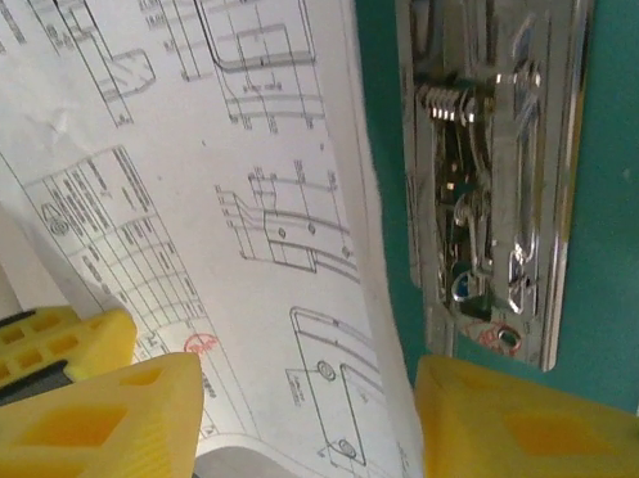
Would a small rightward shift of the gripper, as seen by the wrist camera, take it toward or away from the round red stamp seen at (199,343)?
Away from.
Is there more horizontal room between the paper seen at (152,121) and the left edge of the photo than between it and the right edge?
No.
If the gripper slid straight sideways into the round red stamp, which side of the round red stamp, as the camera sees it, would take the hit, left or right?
Right.
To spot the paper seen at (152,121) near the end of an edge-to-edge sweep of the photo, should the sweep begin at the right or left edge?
Right.
